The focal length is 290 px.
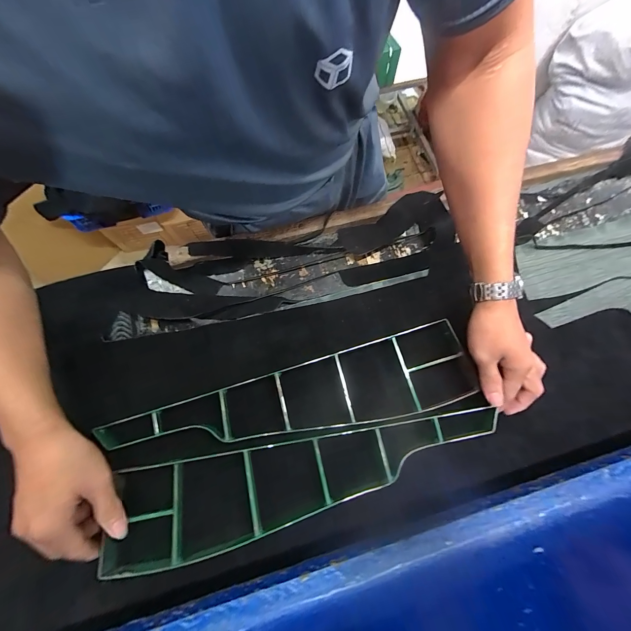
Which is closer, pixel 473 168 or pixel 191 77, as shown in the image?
pixel 191 77

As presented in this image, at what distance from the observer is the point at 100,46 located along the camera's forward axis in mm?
153

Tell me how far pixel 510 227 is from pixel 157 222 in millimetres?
1514

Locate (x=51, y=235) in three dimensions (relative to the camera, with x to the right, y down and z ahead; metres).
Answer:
(-1.167, -0.352, 1.286)

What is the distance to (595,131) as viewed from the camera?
1.120 metres

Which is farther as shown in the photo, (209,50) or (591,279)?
(591,279)

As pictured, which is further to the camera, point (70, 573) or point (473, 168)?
point (70, 573)

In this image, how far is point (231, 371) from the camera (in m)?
0.422

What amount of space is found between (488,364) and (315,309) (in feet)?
0.787

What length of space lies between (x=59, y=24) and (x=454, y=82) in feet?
0.978

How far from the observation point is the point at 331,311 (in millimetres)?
448

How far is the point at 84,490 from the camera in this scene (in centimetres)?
30.3

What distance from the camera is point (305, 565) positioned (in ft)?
0.873

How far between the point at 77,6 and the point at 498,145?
31.6 centimetres

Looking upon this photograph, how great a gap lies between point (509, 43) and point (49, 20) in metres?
0.315

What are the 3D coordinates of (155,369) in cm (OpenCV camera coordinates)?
(-23.5, 7.9, 42.7)

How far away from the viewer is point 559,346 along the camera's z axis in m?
0.433

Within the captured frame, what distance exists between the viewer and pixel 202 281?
483mm

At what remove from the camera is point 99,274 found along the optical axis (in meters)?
0.458

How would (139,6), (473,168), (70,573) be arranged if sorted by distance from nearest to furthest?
(139,6) < (473,168) < (70,573)

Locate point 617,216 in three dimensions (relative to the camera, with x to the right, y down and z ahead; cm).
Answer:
(54.0, -17.8, 52.1)

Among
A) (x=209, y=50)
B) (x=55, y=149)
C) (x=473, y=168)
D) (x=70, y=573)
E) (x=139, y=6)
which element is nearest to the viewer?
(x=139, y=6)

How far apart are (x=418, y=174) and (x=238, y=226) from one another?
5.483ft
